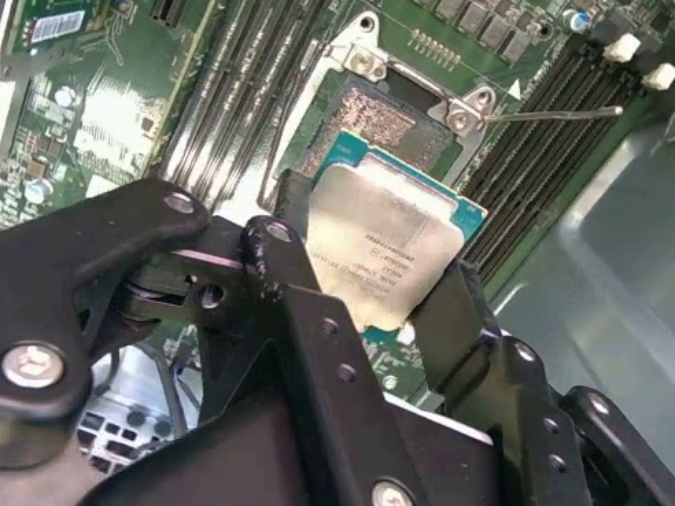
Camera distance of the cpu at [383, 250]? ~14.5 centimetres
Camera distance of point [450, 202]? ~14.1 centimetres
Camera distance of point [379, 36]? ~21.4 centimetres
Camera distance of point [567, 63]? ~21.8 centimetres
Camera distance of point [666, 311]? ~17.7 centimetres
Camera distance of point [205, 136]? ~22.8 centimetres
